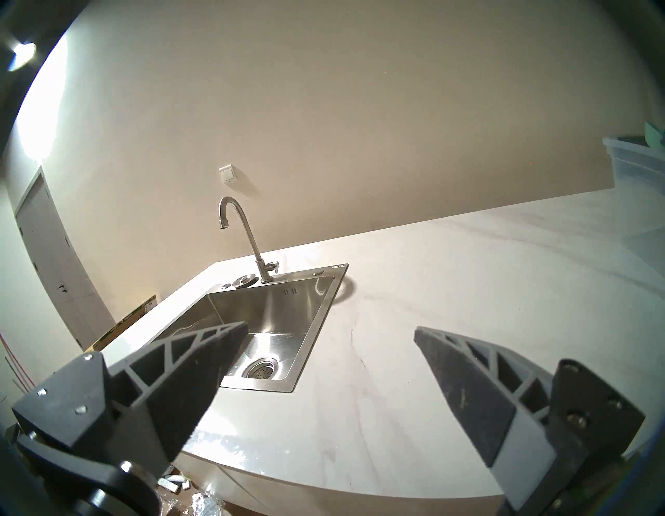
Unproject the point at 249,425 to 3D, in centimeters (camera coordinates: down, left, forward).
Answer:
(24.3, 11.7, 33.8)

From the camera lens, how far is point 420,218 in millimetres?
1167

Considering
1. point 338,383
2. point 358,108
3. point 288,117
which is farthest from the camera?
point 288,117

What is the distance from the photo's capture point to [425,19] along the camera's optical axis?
0.820 meters

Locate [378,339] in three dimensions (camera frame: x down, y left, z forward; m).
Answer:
(0.142, -0.083, 0.432)

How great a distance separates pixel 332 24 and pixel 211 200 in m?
1.025

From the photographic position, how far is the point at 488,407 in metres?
0.062

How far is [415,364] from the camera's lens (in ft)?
1.179

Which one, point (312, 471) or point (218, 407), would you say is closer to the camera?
point (312, 471)

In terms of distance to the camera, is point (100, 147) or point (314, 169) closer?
point (314, 169)

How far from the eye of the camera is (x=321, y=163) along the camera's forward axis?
1154 millimetres

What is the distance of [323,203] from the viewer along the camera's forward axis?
1.231 m

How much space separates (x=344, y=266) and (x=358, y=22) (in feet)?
3.235

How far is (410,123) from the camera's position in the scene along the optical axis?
39.81 inches

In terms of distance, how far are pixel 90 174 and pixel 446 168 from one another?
2.207 m

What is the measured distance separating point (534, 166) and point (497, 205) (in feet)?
0.767

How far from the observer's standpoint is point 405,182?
111.7cm

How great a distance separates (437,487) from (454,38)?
1308mm

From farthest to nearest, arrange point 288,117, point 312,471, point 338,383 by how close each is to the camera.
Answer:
point 288,117 → point 338,383 → point 312,471

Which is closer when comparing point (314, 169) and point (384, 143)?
point (384, 143)

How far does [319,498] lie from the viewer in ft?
0.859

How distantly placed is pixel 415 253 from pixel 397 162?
0.565 metres

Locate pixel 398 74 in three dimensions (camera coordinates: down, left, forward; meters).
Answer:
(-0.737, -0.276, 0.939)
